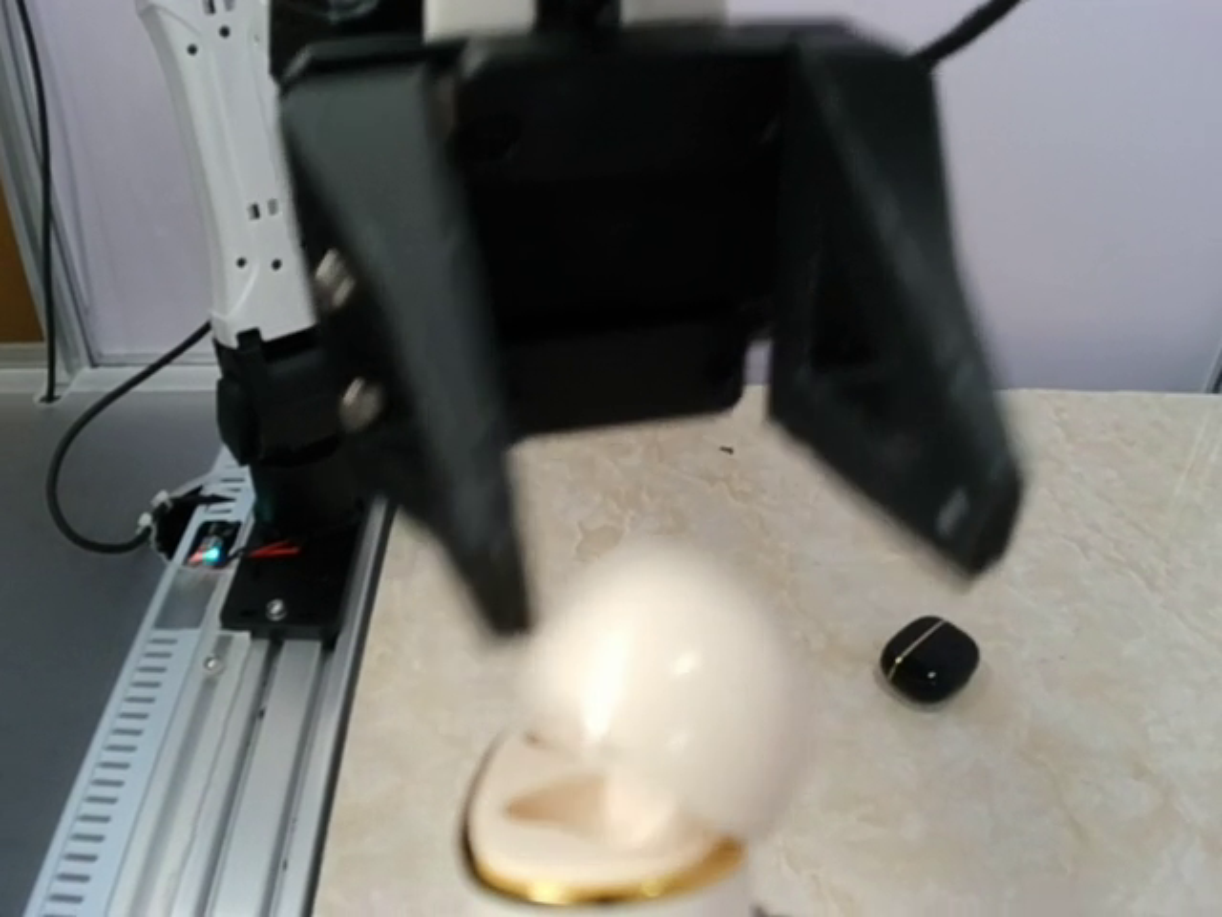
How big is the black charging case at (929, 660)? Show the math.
Actual size ≈ 4.6 cm
Opposite edges: (899, 630), (960, 691)
Apparent size = √((960 - 899)² + (691 - 630)²) = 86 px
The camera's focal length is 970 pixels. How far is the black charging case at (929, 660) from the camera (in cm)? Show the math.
Depth = focal length · actual size / apparent size = 970 · 4.6 / 86 = 51.9 cm
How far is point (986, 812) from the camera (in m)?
0.440
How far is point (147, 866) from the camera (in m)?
0.403
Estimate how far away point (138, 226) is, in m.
0.711
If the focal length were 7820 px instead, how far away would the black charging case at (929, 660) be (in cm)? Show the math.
Depth = focal length · actual size / apparent size = 7820 · 4.6 / 86 = 418.3 cm
